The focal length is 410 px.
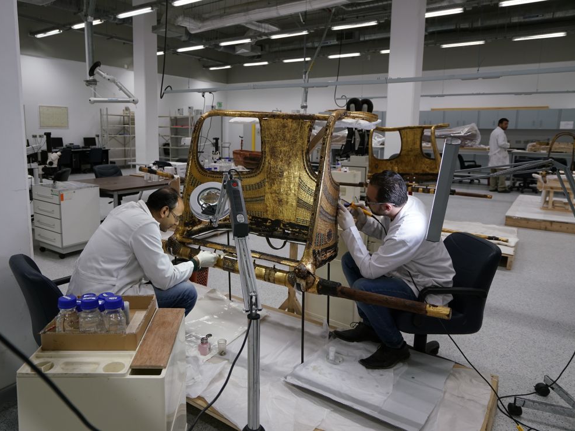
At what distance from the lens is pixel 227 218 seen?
2554 mm

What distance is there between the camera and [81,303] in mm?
1488

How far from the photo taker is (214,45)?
37.1 ft

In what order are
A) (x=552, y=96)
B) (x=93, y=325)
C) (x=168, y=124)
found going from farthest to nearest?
(x=168, y=124) > (x=552, y=96) > (x=93, y=325)

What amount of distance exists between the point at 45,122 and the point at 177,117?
3844mm

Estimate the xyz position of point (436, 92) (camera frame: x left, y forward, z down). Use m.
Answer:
(-4.33, 11.87, -3.57)

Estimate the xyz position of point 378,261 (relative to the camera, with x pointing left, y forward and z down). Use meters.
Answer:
(-0.47, 2.11, 0.24)

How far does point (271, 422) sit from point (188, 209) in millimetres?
1179

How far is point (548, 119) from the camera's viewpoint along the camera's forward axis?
33.3 feet

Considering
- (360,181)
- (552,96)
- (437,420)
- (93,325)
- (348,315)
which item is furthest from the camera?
(552,96)

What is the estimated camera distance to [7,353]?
2079mm

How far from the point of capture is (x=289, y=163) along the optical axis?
2186 mm

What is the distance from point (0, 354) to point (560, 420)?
279cm

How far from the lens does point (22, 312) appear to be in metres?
2.14

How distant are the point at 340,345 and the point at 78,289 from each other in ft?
4.76

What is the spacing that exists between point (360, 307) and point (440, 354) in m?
0.77

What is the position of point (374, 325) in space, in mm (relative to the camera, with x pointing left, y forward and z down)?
(-466, 2179, 584)

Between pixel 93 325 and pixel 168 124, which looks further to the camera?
pixel 168 124

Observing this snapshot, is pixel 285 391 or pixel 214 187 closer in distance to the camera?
pixel 214 187

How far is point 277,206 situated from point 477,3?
7.73m

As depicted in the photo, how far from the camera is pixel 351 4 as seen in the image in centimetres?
904

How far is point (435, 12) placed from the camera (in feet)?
23.3
